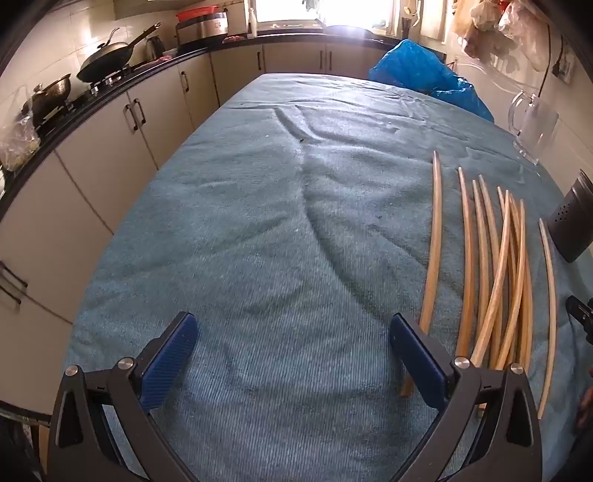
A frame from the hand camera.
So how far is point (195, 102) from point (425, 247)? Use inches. 55.8
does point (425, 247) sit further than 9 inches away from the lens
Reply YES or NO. NO
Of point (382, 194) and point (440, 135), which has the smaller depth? point (382, 194)
